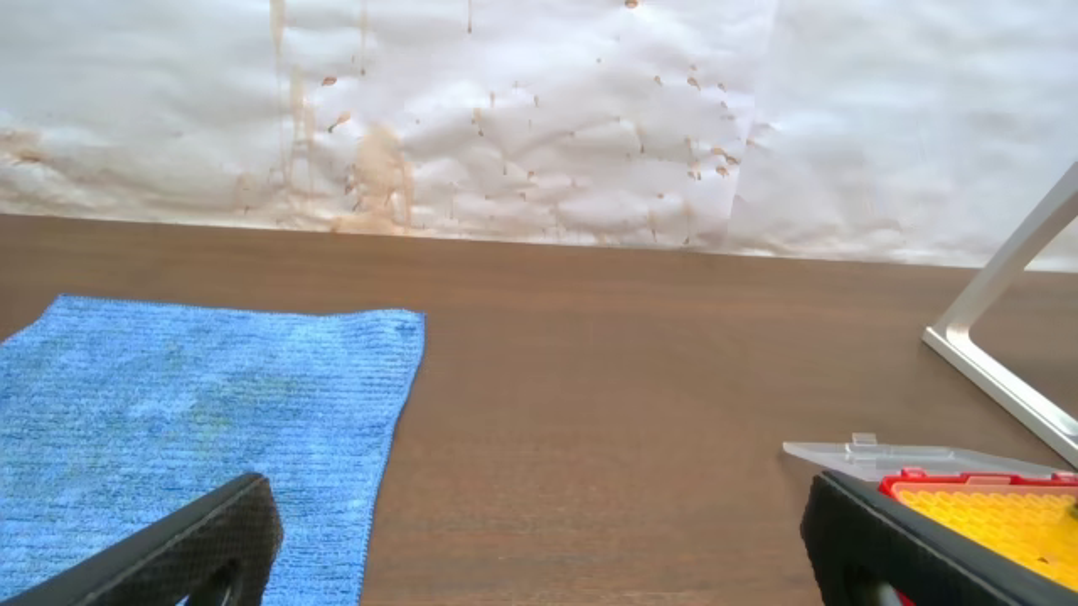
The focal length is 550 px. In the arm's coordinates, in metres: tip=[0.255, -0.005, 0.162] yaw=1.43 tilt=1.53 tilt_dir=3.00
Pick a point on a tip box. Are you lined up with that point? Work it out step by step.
Tip box: pixel (987, 504)
Where the gripper would land if lowered straight down: below the image
Offset right in the image ~ 0.240 m
Offset up in the image ~ 0.141 m
Image right, in the arm's axes = (cos(yaw), sin(yaw)) = (cos(1.43), sin(1.43)) = (0.140, 0.990)
Image up, in the arm's axes = (-sin(yaw), cos(yaw)) = (-0.990, 0.140)
Move = offset right * image right + offset up * image up = 0.240 * (0.140, 0.990) + 0.141 * (-0.990, 0.140) = (-0.106, 0.257) m
New position = tip + move = (0.255, -0.005) + (-0.106, 0.257) = (0.149, 0.252) m
Distance to move = sqrt((-0.106)**2 + 0.257**2) = 0.278 m
Lined up (within 0.02 m)? 0.278 >= 0.02, so no
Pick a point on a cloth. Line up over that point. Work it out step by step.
Cloth: pixel (186, 419)
Where the gripper would land if lowered straight down: below the image
Offset right in the image ~ -0.212 m
Offset up in the image ~ 0.182 m
Image right, in the arm's axes = (cos(yaw), sin(yaw)) = (cos(1.43), sin(1.43)) = (0.140, 0.990)
Image up, in the arm's axes = (-sin(yaw), cos(yaw)) = (-0.990, 0.140)
Move = offset right * image right + offset up * image up = -0.212 * (0.140, 0.990) + 0.182 * (-0.990, 0.140) = (-0.210, -0.184) m
New position = tip + move = (0.255, -0.005) + (-0.210, -0.184) = (0.045, -0.189) m
Distance to move = sqrt((-0.210)**2 + (-0.184)**2) = 0.279 m
Lined up before moving (within 0.02 m)? 0.279 >= 0.02, so no
